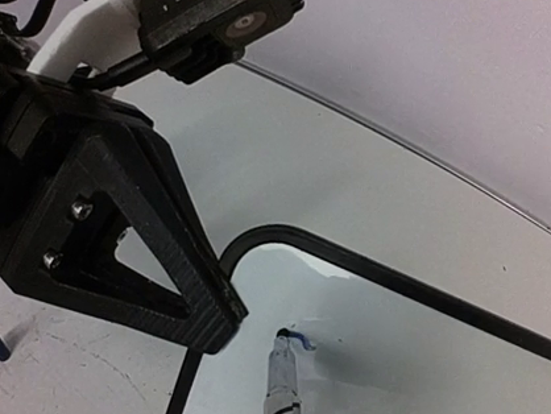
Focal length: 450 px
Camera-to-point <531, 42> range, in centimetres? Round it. 41 cm.
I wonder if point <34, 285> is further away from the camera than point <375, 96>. No.
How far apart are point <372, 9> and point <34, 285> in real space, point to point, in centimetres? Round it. 50 cm.
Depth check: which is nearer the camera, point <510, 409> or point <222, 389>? Point <510, 409>.
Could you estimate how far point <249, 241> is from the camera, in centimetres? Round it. 14 cm.
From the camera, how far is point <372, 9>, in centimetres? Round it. 52 cm.
